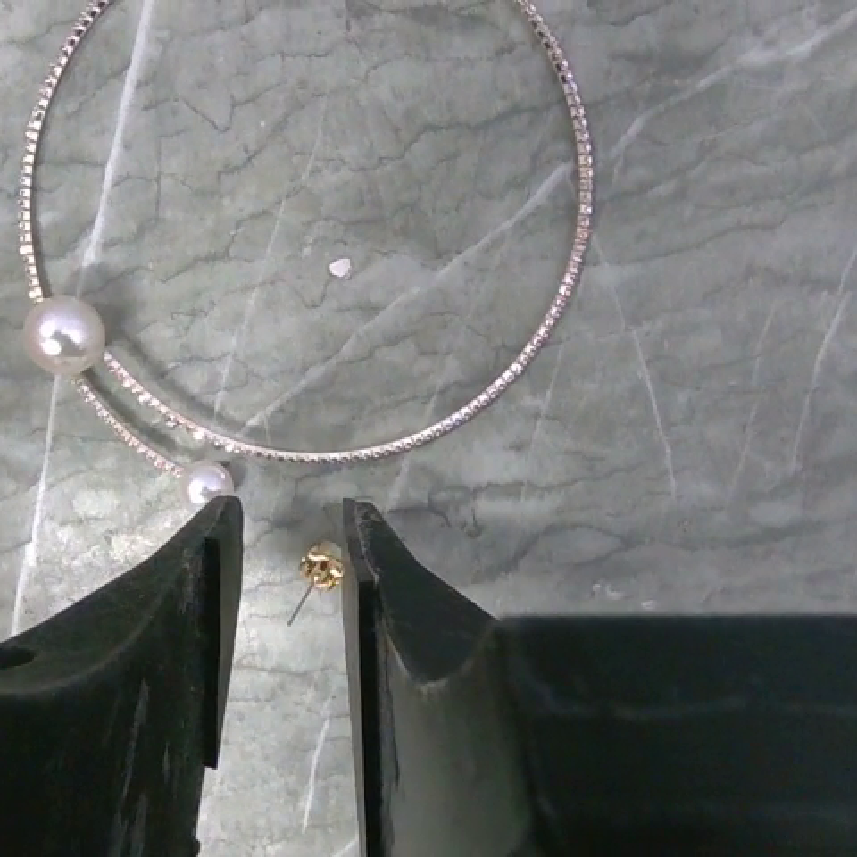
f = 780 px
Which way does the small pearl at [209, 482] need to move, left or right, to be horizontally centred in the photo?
Right.

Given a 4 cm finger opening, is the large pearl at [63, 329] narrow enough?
Yes.

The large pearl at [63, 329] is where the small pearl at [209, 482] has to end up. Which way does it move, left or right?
Left.

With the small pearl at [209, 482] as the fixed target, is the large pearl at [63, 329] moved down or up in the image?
Down.

